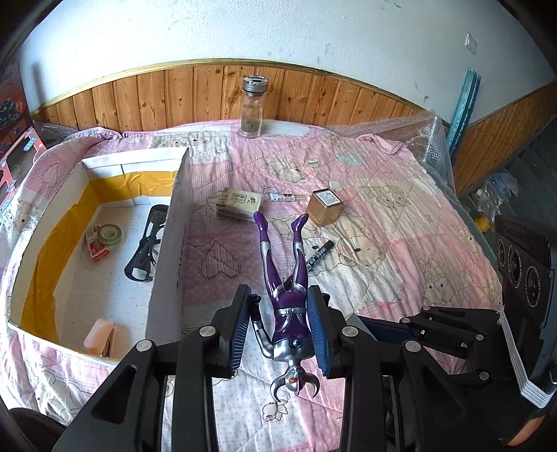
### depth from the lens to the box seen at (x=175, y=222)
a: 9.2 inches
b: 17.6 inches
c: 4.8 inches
a

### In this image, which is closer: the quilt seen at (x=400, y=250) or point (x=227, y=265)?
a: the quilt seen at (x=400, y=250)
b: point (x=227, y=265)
b

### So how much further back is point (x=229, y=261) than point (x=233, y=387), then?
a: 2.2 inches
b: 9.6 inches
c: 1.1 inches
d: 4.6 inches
d

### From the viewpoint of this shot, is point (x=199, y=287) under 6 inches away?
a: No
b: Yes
a

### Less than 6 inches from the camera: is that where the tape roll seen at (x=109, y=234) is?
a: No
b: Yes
a

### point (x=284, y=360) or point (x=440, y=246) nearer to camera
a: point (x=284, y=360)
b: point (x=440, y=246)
a

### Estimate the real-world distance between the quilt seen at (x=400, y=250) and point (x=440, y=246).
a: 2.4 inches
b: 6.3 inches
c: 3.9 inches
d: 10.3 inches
b

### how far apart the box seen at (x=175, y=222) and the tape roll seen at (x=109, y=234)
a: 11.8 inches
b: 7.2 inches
b

